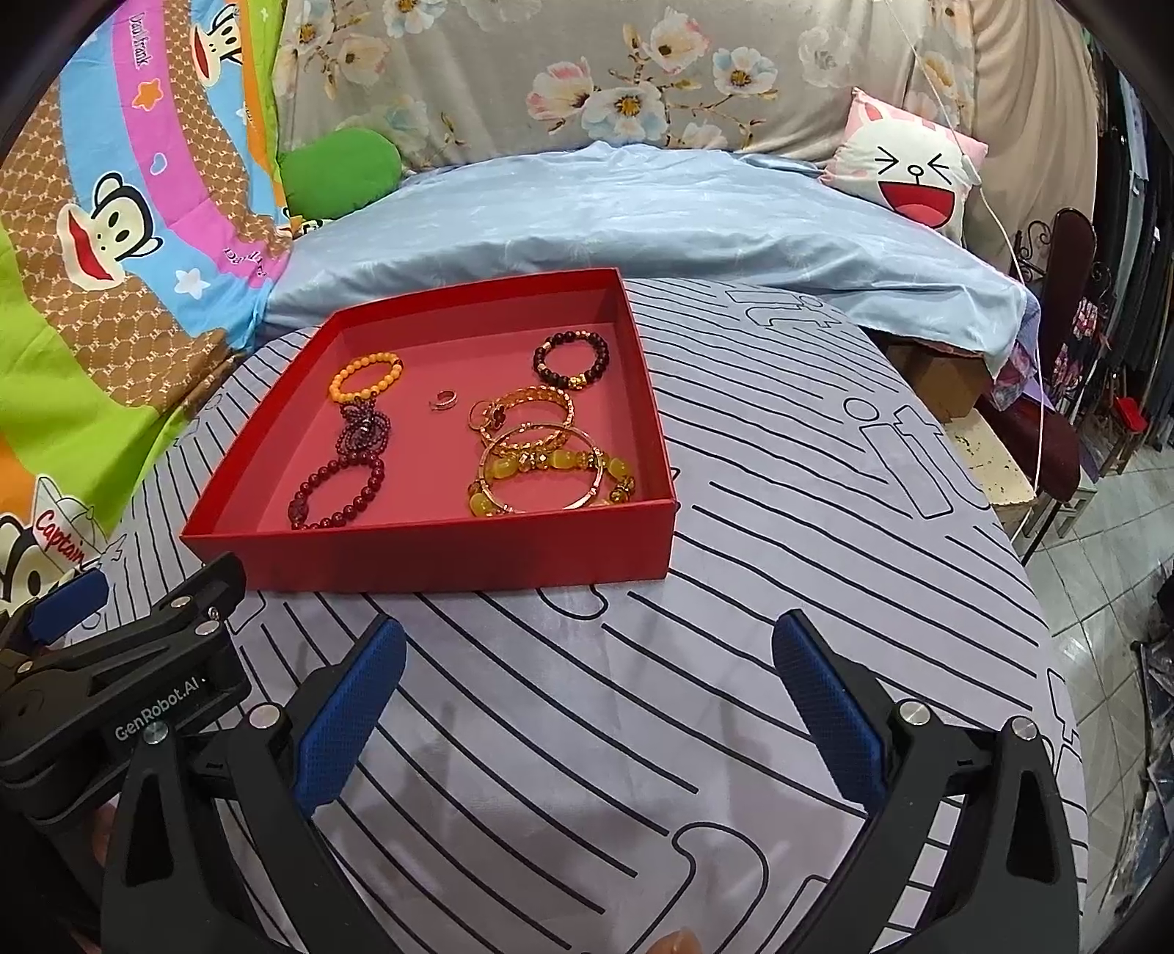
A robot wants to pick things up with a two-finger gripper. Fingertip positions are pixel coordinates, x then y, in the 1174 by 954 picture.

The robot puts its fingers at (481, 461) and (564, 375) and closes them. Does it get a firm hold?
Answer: No

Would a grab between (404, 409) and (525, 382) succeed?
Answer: No

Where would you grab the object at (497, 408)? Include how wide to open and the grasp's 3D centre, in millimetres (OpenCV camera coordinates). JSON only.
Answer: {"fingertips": [[457, 422], [593, 397]], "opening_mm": 85, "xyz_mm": [-40, -52, 274]}

